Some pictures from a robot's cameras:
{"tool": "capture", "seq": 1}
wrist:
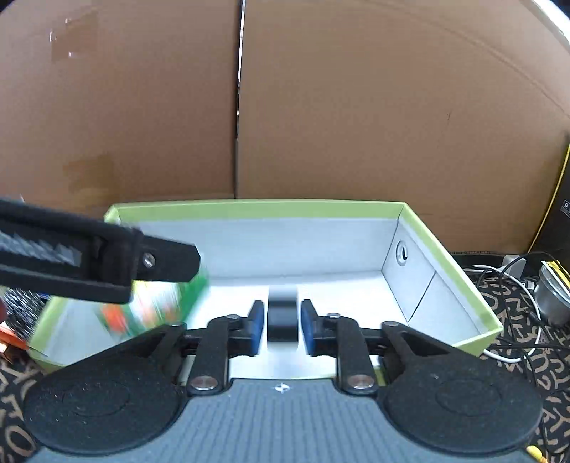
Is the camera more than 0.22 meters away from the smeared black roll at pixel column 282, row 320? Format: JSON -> {"value": false}
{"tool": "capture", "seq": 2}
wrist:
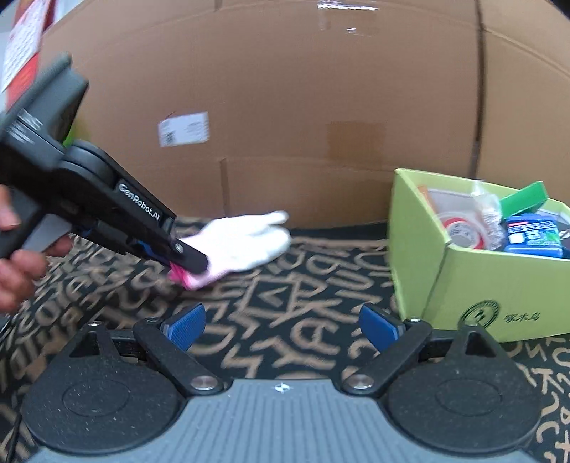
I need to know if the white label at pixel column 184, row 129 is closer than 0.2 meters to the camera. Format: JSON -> {"value": false}
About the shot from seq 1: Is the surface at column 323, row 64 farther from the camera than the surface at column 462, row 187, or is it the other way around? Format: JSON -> {"value": "surface at column 462, row 187"}
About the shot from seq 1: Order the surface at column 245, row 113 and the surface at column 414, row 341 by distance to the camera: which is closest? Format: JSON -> {"value": "surface at column 414, row 341"}
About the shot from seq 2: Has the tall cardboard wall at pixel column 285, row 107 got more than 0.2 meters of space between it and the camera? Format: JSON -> {"value": true}
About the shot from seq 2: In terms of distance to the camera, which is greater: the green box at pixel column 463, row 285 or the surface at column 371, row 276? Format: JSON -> {"value": "surface at column 371, row 276"}
